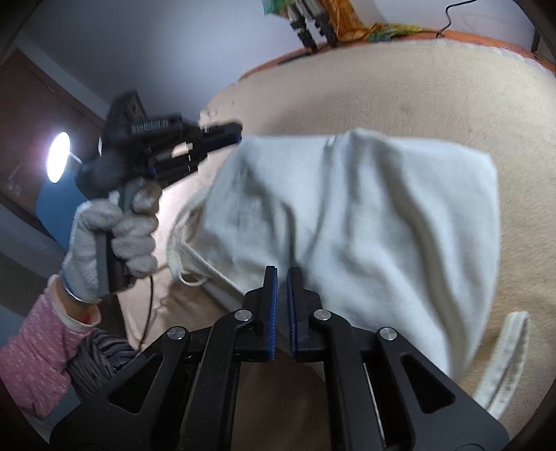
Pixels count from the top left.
Let me know the depth of the beige blanket-covered bed at pixel [434, 87].
Answer:
About 13.3 cm
Depth ordering question: the spot at pixel [377, 214] in front of the spot at pixel [197, 291] relative to the camera?
Answer:
Yes
The crumpled white garment at pixel [348, 208]: less than 7 cm from camera?
Answer:
No
Which object lies further away from the lens, the spot at pixel [149, 339] or the spot at pixel [382, 348]?
Answer:
The spot at pixel [149, 339]
Can you measure the beige blanket-covered bed at pixel [434, 87] to the spot at pixel [254, 334]?
Answer:
About 23.7 cm
Is the spot at pixel [222, 229] nearer to the point the photo was taken from than the spot at pixel [254, 334]?
Answer:
No
Along the viewing direction, how far away is the spot at pixel [456, 207]?
Answer:
About 8.6 cm
need distance the crumpled white garment at pixel [348, 208] to the spot at pixel [382, 348]
Answer:
About 8.5 cm
